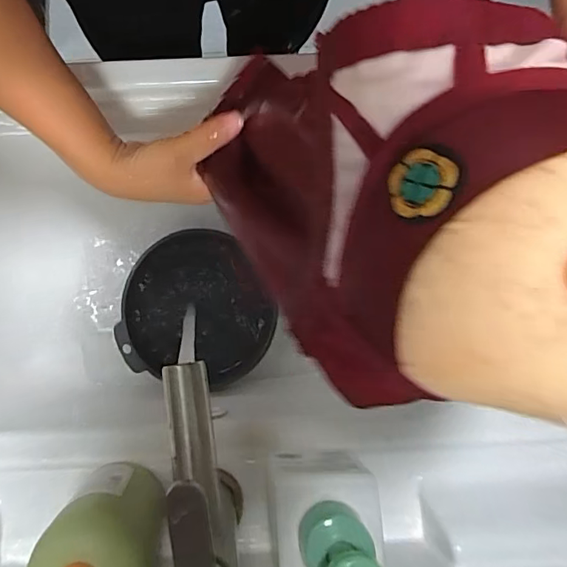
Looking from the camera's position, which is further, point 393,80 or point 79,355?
point 79,355

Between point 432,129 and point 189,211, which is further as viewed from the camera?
point 189,211

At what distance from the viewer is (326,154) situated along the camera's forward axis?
7.84 inches

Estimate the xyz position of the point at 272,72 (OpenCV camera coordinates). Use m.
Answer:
(-0.008, -0.155, 0.331)

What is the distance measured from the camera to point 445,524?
1.465ft

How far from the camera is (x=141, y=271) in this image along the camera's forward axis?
20.86 inches

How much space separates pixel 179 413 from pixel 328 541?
12.8 centimetres

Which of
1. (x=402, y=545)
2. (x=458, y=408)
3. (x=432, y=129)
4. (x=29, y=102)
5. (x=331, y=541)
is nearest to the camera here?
(x=432, y=129)

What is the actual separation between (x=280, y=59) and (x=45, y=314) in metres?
0.381

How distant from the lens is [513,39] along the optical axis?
0.501 ft

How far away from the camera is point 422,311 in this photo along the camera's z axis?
156 mm

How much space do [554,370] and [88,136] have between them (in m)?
0.316

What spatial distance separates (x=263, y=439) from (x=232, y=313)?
13.7 centimetres

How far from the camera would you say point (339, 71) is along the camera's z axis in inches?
6.88

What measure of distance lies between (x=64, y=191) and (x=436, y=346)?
0.454 metres

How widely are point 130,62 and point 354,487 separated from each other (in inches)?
15.91

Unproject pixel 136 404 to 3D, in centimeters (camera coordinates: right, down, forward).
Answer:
(-17.1, 12.9, 56.5)

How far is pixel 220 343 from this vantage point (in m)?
0.540

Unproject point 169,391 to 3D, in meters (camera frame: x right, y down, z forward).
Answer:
(-0.079, 0.069, 0.337)

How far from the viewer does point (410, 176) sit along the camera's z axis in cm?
15.2

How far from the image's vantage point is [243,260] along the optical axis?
21.68 inches

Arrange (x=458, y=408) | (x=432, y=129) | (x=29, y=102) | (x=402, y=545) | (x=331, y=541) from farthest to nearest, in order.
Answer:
(x=458, y=408), (x=402, y=545), (x=331, y=541), (x=29, y=102), (x=432, y=129)

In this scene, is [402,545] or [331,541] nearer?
[331,541]
